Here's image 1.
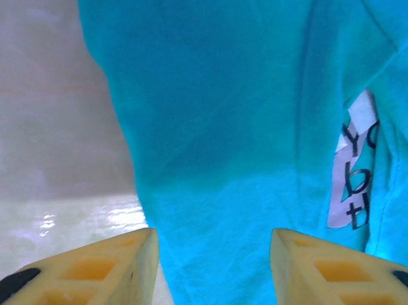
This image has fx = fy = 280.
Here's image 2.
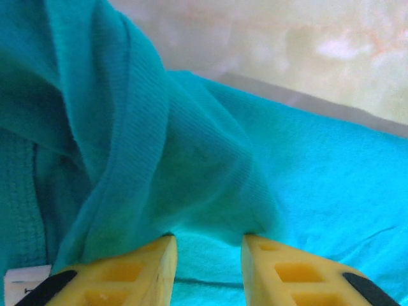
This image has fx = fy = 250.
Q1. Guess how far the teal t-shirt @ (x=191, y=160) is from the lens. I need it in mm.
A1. The depth is 81 mm.

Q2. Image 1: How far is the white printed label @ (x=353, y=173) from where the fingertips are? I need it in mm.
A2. The gap is 73 mm.

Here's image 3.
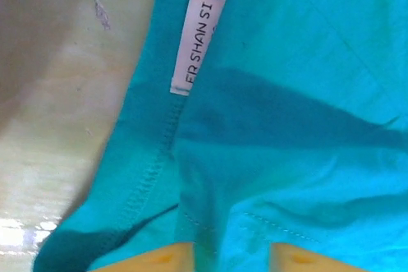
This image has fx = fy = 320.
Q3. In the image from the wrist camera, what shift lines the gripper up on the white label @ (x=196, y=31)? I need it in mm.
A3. Translate 13 mm left and 49 mm up.

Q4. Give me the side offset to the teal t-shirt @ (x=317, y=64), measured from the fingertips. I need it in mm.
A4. 38 mm right to line up with the teal t-shirt @ (x=317, y=64).

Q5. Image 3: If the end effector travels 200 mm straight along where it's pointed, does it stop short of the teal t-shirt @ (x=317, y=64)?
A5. Nope.

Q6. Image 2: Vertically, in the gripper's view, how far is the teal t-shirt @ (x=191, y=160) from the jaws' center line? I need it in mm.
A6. Offset is 31 mm up.

